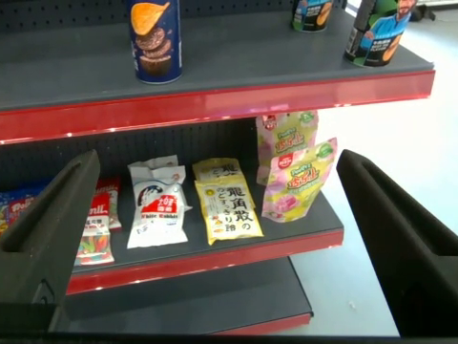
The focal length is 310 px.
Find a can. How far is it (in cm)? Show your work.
Position in the image: (154, 13)
Endpoints: (130, 42), (180, 40)
Apparent span = sqrt((180 - 130)^2 + (42 - 40)^2) = 50 px
Physical span: about 6.3 cm
Distance = focal length * physical span / apparent span = 310 * 6.3 / 50 = 39.1 cm
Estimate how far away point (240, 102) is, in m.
0.421
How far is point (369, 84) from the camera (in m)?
0.441
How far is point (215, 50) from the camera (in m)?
0.505
